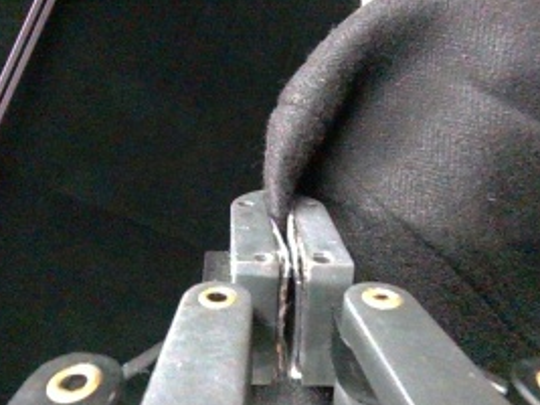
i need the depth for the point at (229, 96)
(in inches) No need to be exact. 48 inches
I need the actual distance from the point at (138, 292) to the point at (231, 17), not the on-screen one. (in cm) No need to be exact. 80 centimeters
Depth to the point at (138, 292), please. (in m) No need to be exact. 1.23 meters
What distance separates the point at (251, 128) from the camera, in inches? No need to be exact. 50 inches
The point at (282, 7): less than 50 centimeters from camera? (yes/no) no
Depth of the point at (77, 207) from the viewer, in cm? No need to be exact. 110 centimeters
